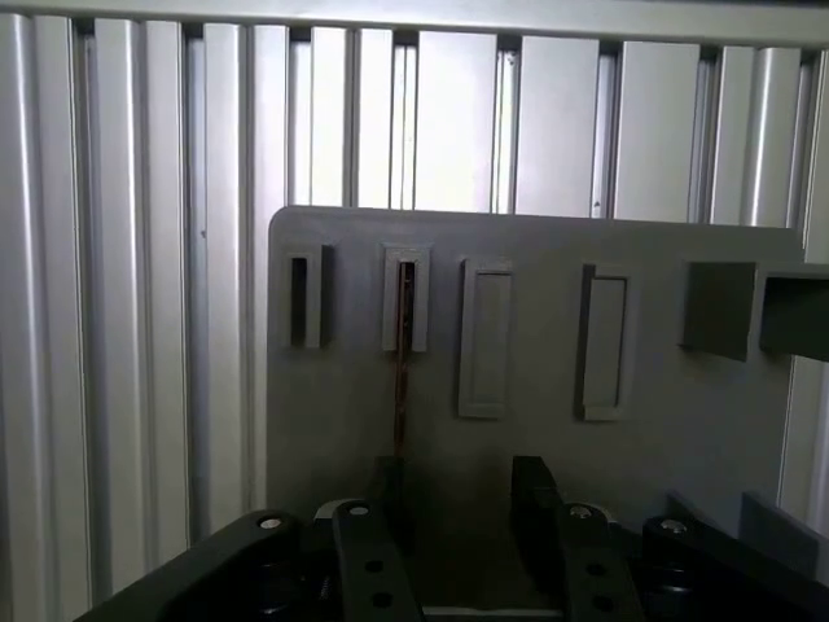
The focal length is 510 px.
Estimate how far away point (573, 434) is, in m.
0.200
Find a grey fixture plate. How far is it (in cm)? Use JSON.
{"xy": [697, 430], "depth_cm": 20.2}
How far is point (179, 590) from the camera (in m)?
0.082
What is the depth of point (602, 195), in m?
0.199
